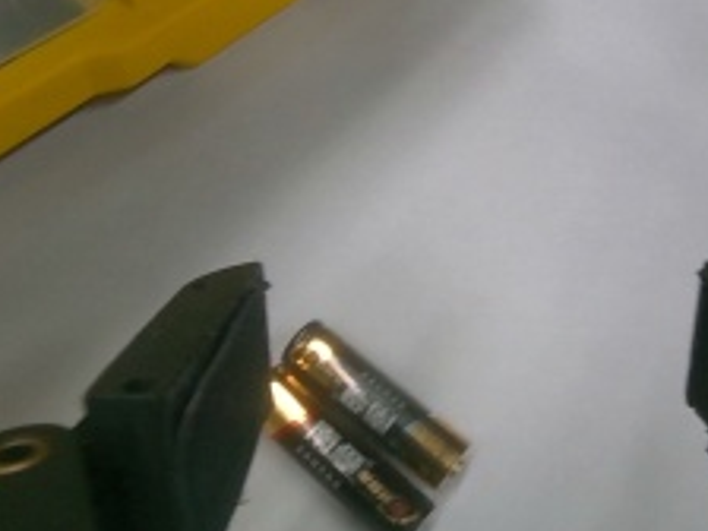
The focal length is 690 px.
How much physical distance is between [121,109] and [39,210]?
1.60 inches

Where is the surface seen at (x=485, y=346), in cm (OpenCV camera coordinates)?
(3.6, 2.2, 18.3)

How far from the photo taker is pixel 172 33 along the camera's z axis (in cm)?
20.4

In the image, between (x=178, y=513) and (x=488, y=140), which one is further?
(x=488, y=140)

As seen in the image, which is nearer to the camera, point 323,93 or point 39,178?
point 39,178

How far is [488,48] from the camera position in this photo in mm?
244

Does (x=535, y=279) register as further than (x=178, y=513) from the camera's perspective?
Yes

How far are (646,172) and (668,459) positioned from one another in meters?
0.097

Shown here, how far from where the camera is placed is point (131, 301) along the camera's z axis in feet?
0.590

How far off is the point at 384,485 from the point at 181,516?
0.086 m

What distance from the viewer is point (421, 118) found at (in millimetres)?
223

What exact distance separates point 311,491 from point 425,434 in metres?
0.030

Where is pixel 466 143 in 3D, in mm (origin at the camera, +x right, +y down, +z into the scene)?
(37, -39, 220)

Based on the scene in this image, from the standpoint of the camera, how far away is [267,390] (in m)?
0.104

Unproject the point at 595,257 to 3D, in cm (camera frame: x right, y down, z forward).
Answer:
(7.3, -0.2, 20.2)

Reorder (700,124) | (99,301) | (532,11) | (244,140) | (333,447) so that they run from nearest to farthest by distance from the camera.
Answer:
1. (333,447)
2. (99,301)
3. (244,140)
4. (700,124)
5. (532,11)

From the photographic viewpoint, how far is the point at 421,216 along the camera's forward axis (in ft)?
0.666

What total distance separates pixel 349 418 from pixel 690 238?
12.7 cm

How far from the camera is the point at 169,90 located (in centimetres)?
21.7

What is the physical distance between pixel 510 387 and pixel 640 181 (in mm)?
90

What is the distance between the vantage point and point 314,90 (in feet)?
0.735

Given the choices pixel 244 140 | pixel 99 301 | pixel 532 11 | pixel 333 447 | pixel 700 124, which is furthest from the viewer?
pixel 532 11

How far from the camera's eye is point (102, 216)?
19.2 cm
